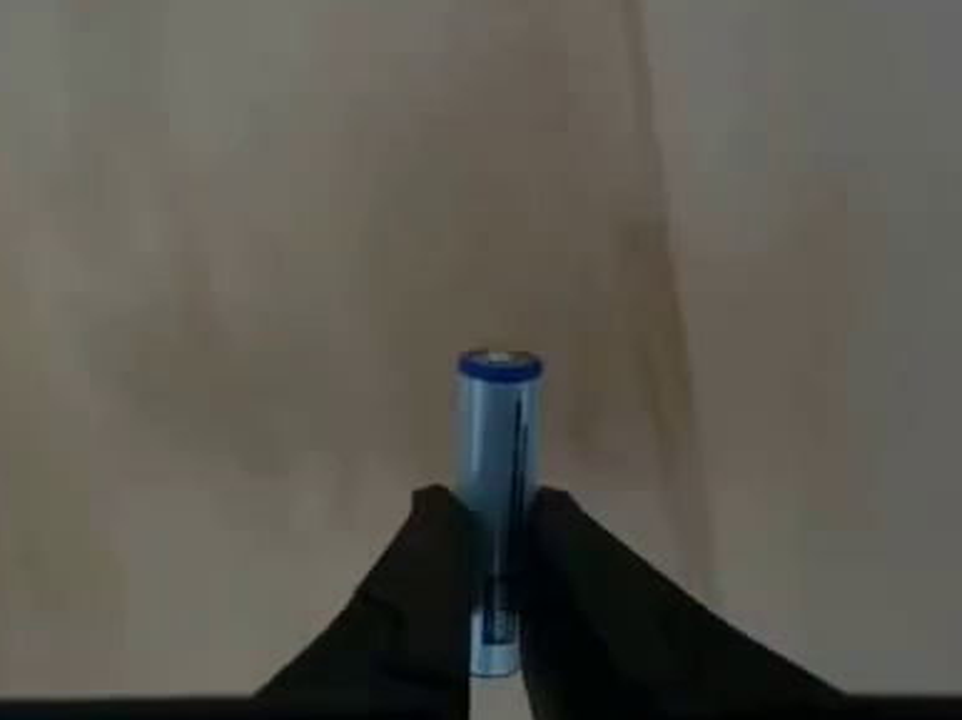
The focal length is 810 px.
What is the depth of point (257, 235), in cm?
11.4
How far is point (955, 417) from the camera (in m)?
0.12
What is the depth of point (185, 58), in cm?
10.8
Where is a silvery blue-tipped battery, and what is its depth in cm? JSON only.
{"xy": [494, 472], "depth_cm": 9.8}
